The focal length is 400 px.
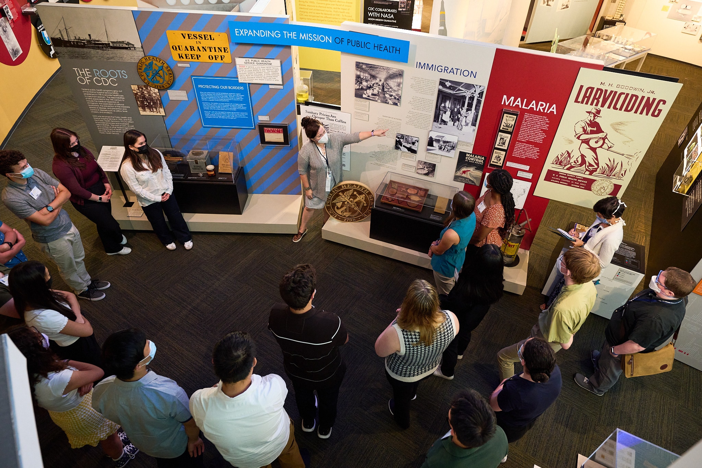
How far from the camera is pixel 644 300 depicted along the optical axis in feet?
9.44

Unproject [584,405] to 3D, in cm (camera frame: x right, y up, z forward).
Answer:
(194, -143, 336)

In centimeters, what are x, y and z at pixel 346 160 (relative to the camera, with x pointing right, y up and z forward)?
(-6, 87, 482)

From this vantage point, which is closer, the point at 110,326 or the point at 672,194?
the point at 110,326

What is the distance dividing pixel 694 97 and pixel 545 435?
844 cm

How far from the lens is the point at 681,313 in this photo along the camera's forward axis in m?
2.79

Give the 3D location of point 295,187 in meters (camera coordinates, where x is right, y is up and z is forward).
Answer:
(-0.72, 0.61, 5.26)

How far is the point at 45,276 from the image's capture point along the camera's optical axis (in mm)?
2615

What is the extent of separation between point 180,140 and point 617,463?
4.99m

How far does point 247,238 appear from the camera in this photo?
16.1 ft

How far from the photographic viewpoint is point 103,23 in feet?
13.3

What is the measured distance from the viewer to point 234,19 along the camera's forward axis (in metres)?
3.98

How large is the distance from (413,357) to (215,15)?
3.68 m

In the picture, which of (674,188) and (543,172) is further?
(674,188)

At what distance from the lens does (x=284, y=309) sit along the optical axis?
2242 millimetres

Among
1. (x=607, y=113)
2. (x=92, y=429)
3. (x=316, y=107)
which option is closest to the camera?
(x=92, y=429)

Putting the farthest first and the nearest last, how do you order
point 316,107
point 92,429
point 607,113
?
1. point 316,107
2. point 607,113
3. point 92,429

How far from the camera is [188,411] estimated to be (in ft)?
7.17

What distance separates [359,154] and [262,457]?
338cm

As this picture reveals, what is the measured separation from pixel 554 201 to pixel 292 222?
3802mm

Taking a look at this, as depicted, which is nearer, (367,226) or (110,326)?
(110,326)

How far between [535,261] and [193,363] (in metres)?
3.80

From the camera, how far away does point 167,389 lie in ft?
6.86
